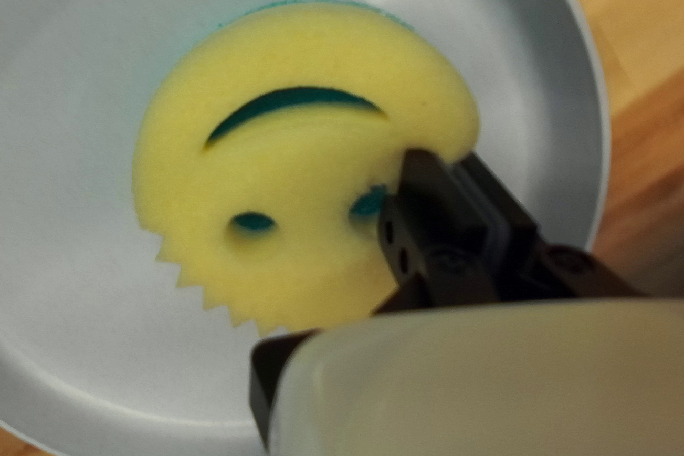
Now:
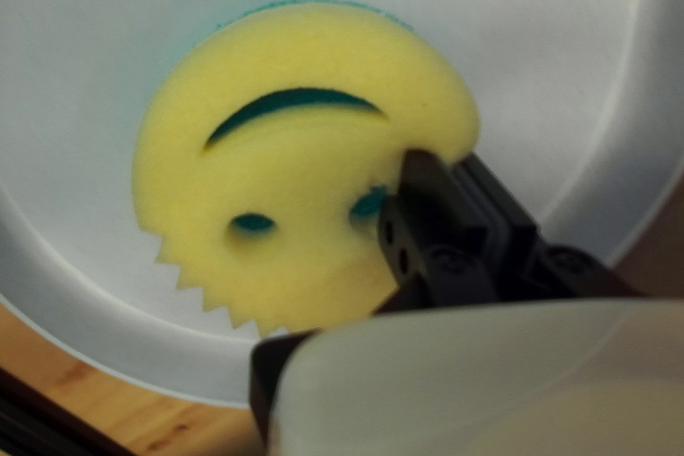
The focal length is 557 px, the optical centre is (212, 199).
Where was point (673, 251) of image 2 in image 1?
hidden
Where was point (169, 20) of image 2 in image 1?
[110, 159]
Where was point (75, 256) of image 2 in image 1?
[31, 349]
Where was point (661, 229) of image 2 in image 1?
hidden
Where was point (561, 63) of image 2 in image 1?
hidden
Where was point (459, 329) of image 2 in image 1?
on the gripper
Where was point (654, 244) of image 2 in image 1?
hidden
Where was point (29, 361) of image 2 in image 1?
out of view
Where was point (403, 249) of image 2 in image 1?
on the gripper
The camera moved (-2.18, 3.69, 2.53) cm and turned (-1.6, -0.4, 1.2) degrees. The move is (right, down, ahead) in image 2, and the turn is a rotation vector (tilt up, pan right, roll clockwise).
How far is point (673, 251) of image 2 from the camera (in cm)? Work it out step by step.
Same point in image 1: hidden, so can't triangulate
Estimated depth ≈ 22.6 cm
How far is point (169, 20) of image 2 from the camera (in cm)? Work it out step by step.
Same point in image 1: (110, 159)
Lens distortion: small
With the camera's turn undone = (110, 159) rotated by (1.6, 0.4, -1.2) degrees = (113, 146)
Disparity in y = 146 − 20 = 126 px
Pixels from centre = 146 − 199 = -53 px
Depth = (focal length × move down − pixels from centre × move ahead) / disparity = (557 × 3.69 − (-53) × 2.53) / 126 = (2055.33 − (-134.09)) / 126 = 2189.42 / 126 = 17.4 cm
